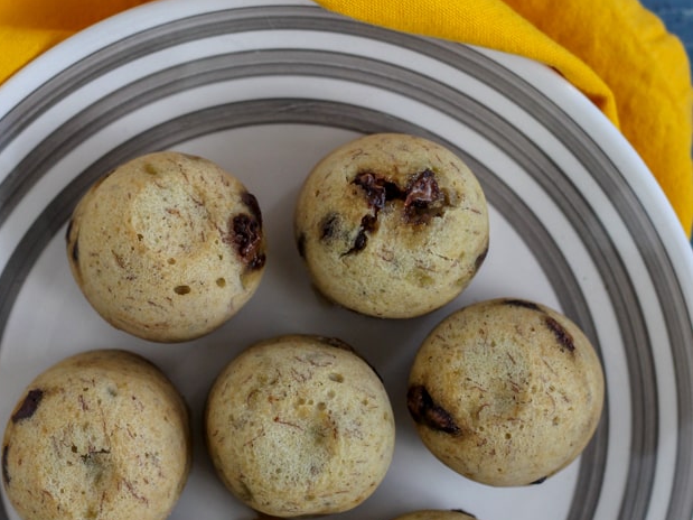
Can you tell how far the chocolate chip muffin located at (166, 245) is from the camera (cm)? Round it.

31 centimetres.

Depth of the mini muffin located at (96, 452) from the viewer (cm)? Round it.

31 centimetres.

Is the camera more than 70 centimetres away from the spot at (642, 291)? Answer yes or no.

No.

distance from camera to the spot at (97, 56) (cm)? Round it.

35 centimetres.

